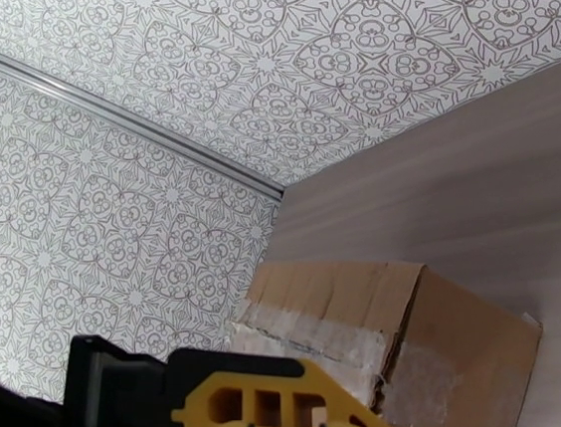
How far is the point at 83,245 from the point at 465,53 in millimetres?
742

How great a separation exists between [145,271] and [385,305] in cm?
67.6

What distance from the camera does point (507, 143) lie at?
396mm

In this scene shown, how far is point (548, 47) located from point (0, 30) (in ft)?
3.020

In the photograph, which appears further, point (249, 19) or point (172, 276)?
point (172, 276)

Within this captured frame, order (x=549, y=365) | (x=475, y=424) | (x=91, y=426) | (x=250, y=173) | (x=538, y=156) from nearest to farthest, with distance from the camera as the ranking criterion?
(x=91, y=426) → (x=475, y=424) → (x=549, y=365) → (x=538, y=156) → (x=250, y=173)

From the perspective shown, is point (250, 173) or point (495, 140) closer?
point (495, 140)

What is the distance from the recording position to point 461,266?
0.394m

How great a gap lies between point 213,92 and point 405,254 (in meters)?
0.422

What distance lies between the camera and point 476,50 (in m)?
0.426

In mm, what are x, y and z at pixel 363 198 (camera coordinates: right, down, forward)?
(123, -23, 616)

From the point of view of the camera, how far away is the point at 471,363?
234 mm

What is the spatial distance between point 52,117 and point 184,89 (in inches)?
12.55

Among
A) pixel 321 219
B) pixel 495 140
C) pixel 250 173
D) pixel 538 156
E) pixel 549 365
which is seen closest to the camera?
pixel 549 365

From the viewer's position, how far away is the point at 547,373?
0.838 feet

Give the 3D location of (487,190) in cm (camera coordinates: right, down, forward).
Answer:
(21.7, -2.6, 40.0)

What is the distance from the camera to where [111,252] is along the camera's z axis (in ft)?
2.591

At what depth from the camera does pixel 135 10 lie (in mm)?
540

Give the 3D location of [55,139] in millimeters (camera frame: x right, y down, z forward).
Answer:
(-469, -157, 764)

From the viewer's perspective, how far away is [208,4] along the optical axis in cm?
50.2

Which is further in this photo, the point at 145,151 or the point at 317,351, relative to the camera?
the point at 145,151

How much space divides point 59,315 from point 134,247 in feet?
0.698

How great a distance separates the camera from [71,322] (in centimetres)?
72.4
